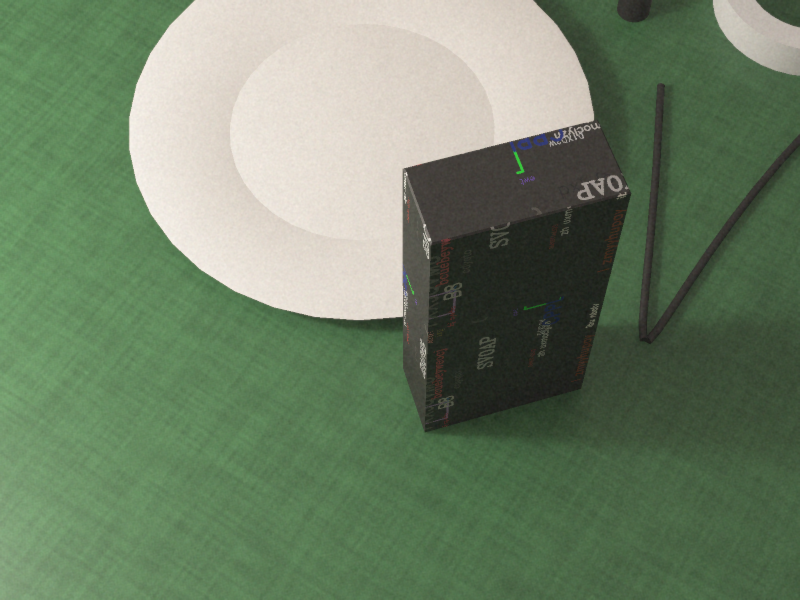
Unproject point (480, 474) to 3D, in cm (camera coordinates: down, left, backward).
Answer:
(8.9, -4.1, -72.0)

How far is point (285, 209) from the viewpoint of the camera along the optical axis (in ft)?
2.604

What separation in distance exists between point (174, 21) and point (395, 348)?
25.2cm

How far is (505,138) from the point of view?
2.673 ft

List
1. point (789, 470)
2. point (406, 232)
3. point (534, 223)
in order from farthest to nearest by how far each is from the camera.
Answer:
point (789, 470) > point (406, 232) > point (534, 223)

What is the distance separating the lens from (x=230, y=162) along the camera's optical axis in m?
0.809

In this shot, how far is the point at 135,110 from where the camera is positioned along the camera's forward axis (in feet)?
2.669

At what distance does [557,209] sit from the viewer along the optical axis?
0.574 metres

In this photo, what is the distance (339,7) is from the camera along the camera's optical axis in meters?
0.861

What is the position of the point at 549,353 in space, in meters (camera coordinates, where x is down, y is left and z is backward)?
(0.026, -0.074, -0.692)

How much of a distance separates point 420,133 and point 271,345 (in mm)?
159

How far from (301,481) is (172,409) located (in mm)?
80

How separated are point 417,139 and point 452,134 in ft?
0.068

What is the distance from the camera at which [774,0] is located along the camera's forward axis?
2.862ft

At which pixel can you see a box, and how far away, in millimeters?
(507, 270), 604 millimeters

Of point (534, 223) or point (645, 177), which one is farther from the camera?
point (645, 177)

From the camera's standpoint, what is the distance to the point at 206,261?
0.765 m

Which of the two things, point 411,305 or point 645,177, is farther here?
point 645,177
